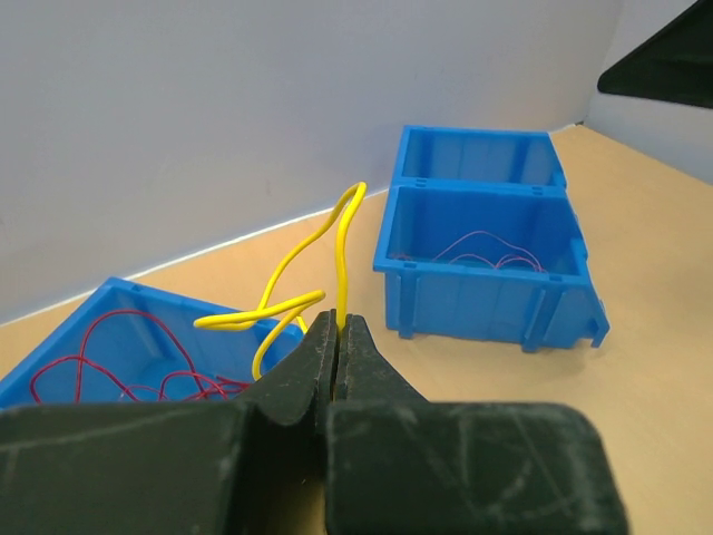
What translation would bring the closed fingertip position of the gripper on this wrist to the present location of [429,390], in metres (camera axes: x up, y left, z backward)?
(-0.104, -0.077, -0.297)

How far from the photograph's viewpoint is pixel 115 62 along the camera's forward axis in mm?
433

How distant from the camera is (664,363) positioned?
1.503 ft

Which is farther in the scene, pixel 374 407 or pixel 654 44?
pixel 654 44

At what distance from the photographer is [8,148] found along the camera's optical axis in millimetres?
434

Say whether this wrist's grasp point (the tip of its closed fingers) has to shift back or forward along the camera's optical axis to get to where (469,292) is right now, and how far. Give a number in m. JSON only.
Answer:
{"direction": "forward", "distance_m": 0.283}

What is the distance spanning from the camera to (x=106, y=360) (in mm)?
415

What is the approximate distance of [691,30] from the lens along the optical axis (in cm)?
25.1

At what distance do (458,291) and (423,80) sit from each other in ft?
1.171

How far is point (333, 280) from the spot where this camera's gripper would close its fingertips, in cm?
41.8

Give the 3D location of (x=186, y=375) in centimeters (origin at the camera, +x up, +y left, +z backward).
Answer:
(-10.8, 18.4, -46.1)

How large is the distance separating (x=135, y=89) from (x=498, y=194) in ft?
1.358

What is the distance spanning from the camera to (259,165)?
1.922ft

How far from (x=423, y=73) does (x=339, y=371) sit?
2.033 feet

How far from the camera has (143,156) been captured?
1.653ft

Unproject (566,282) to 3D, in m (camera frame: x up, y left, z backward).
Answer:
(-0.008, -0.189, -0.396)

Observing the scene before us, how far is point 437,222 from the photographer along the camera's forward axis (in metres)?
0.544

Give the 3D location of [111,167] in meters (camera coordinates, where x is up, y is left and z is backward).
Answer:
(0.121, 0.283, -0.494)

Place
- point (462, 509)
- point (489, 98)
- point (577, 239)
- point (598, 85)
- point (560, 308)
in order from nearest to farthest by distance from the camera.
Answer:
point (462, 509) → point (598, 85) → point (560, 308) → point (577, 239) → point (489, 98)

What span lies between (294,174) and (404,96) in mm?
197

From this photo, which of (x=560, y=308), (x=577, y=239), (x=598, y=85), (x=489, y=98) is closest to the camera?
(x=598, y=85)

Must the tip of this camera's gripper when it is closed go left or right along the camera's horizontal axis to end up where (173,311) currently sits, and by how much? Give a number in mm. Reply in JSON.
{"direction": "left", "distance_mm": 168}

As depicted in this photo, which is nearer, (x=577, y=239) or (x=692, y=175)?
(x=577, y=239)

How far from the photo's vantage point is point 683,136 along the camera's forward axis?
72.3 centimetres

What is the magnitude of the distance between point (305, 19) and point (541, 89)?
46.8cm

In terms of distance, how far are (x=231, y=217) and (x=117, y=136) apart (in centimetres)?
17.7

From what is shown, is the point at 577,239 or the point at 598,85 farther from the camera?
the point at 577,239
